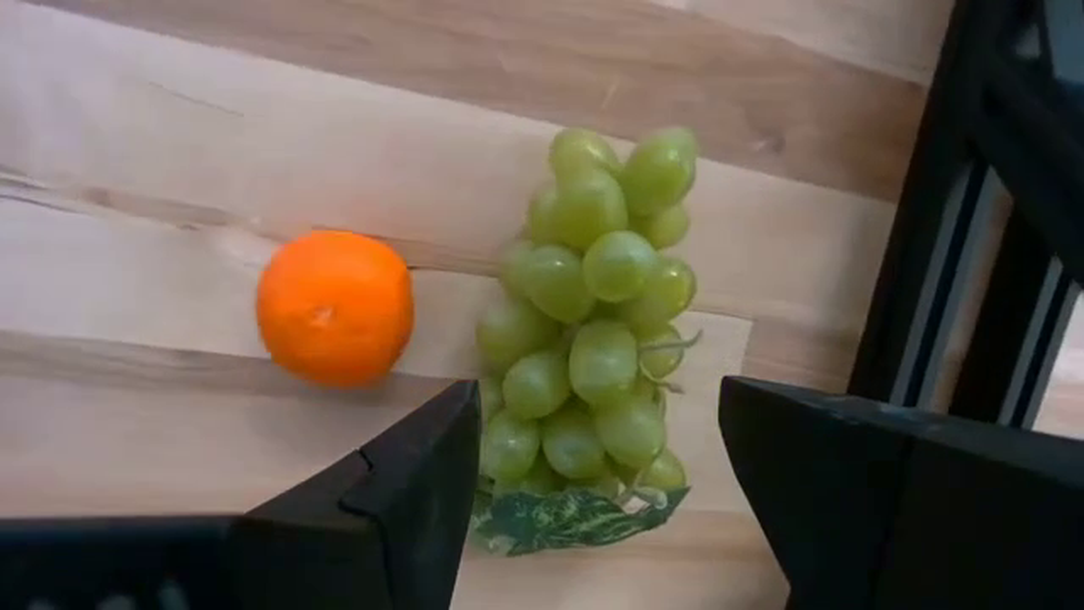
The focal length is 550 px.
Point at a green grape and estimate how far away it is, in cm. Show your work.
Position in the image: (593, 341)
Edge pixels: (600, 321), (606, 400)
Apparent size = √((606 - 600)² + (400 - 321)²) = 79 px
Physical size ≈ 2.2 cm
Depth = focal length · physical size / apparent size = 550 · 2.2 / 79 = 15.3 cm
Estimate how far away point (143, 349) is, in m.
0.163
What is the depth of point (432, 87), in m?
0.168
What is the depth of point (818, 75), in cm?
19.8
